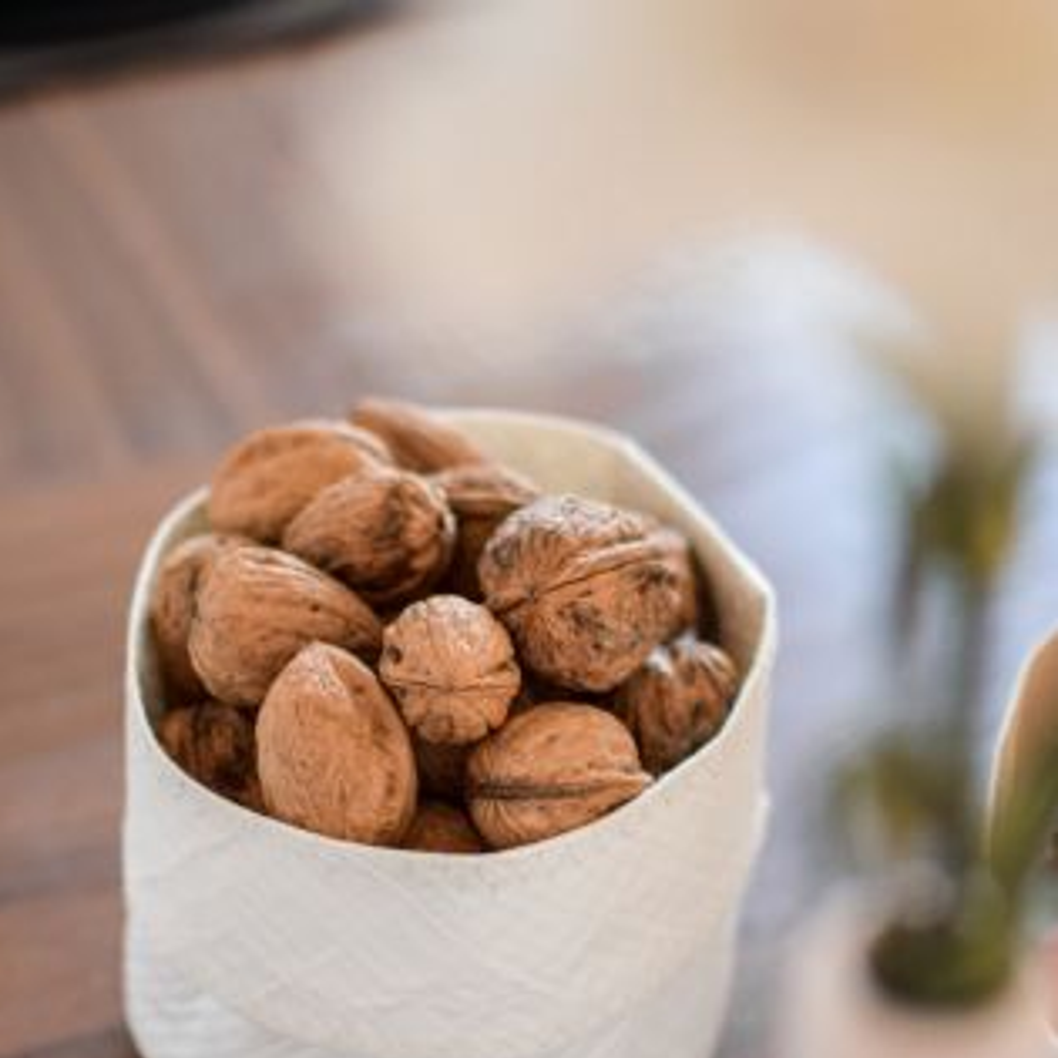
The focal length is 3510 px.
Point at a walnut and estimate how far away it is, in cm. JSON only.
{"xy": [586, 589], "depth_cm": 62.7}
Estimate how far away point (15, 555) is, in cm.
84.3
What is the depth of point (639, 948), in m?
0.624
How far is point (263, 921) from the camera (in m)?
0.618
